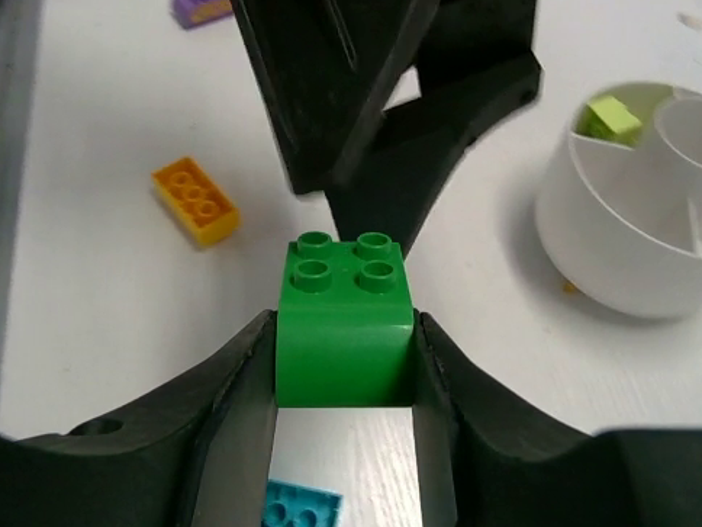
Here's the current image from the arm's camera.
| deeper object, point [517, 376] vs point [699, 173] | Point [517, 376]. |
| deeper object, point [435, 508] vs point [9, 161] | Point [9, 161]. |
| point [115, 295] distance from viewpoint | 14.8 in. |
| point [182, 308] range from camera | 14.7 in. |
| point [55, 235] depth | 15.7 in. |
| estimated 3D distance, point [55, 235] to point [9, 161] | 3.4 in. |
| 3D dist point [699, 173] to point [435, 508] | 11.8 in. |
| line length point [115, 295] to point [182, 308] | 1.8 in. |
